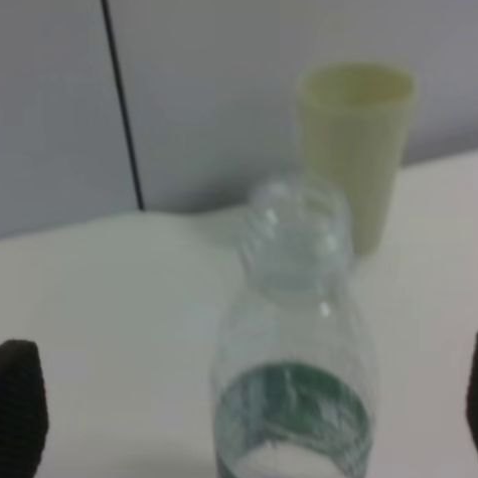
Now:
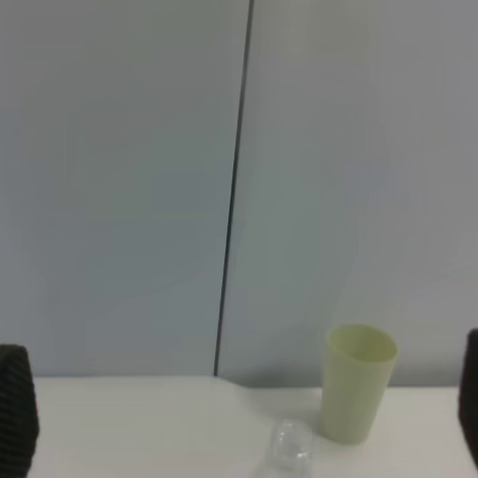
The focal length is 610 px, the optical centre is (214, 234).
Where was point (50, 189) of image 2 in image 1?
out of view
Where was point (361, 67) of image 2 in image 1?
out of view
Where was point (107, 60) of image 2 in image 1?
out of view
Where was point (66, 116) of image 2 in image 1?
out of view
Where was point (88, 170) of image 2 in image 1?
out of view
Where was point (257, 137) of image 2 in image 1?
out of view
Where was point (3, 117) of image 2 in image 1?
out of view
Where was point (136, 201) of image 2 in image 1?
out of view
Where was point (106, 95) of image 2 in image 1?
out of view
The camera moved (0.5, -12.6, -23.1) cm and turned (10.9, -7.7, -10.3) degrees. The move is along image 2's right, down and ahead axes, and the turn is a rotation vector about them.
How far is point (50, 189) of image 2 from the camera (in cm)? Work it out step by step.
Match in image 1: out of view, so can't triangulate
Estimated depth ≈ 58.2 cm
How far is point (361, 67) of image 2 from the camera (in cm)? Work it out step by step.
Match in image 1: out of view, so can't triangulate
Estimated depth ≈ 55.6 cm
